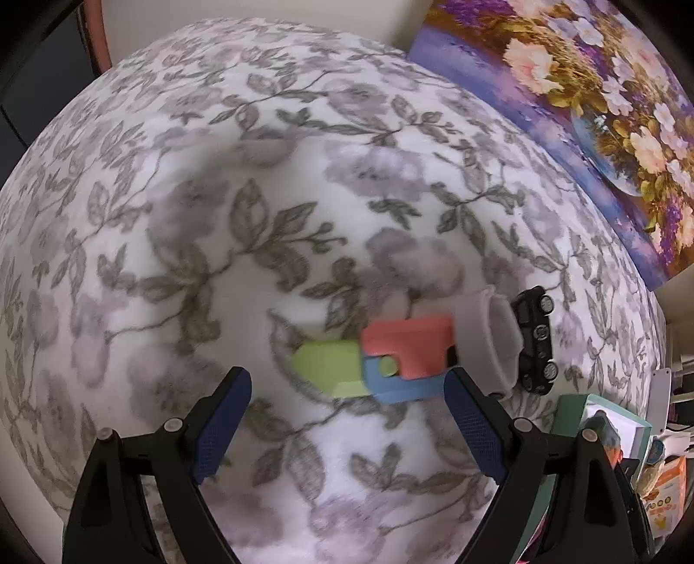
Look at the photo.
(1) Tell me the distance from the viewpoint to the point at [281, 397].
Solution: Roughly 0.131 m
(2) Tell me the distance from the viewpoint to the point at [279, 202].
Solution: Roughly 0.160 m
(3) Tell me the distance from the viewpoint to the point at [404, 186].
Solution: Roughly 0.180 m
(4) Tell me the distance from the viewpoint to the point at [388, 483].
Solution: Roughly 0.127 m
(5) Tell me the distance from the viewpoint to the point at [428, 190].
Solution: Roughly 0.183 m
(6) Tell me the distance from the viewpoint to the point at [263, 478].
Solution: Roughly 0.117 m
